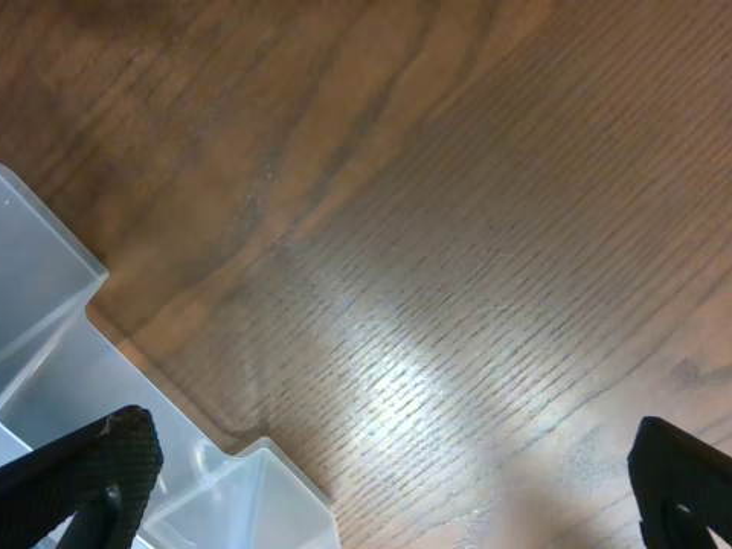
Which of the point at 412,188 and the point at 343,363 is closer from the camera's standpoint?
the point at 412,188

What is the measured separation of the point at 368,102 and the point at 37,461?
164mm

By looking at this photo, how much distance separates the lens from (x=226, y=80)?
0.189 metres

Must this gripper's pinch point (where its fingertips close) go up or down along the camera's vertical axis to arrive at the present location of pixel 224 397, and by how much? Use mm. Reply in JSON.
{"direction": "down", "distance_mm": 22}

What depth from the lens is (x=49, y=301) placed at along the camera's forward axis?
21.0cm

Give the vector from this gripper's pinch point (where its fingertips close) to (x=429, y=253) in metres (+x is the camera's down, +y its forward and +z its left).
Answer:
(-0.044, 0.123, -0.024)

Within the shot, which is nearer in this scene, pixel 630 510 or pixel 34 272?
pixel 34 272

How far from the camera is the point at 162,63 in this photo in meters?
0.186

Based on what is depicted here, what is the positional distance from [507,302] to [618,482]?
0.436 ft

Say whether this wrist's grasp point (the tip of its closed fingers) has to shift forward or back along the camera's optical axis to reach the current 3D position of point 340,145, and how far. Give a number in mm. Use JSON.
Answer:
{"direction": "forward", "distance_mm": 105}

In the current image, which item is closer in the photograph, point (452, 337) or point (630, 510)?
point (452, 337)

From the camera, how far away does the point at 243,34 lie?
0.606 ft

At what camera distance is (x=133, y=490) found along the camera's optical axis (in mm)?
90

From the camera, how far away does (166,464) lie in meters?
0.239

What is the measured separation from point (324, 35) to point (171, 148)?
73 millimetres

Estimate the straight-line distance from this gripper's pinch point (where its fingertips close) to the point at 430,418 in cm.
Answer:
15.6

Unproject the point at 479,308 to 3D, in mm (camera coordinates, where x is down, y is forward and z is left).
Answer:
(16, 228, -53)

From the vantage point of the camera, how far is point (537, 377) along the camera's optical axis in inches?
9.52

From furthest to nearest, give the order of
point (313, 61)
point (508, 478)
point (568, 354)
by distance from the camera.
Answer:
1. point (508, 478)
2. point (568, 354)
3. point (313, 61)

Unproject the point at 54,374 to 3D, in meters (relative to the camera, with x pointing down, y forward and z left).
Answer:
(0.044, 0.221, 0.136)

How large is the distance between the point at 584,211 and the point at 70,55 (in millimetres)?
215

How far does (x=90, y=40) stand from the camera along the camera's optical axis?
0.596 feet

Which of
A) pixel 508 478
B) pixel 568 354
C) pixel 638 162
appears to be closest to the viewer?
pixel 638 162

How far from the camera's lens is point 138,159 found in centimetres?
19.6

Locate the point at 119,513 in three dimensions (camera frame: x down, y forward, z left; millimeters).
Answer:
(41, 87, 42)

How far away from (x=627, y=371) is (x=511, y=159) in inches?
5.01

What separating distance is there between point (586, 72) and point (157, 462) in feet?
0.672
